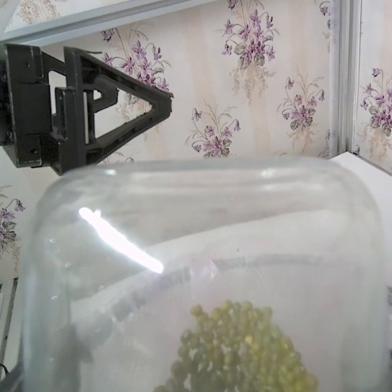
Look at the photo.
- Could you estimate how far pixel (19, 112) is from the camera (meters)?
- The camera is 0.194 meters from pixel (19, 112).
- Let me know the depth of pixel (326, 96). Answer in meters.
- The camera is 0.714 meters from pixel (326, 96).
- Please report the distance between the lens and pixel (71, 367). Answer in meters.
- Maybe 0.100 meters.
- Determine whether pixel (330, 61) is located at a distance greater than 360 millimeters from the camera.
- yes
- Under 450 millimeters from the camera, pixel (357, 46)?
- no
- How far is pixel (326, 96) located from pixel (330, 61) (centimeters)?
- Around 7.2 centimeters.
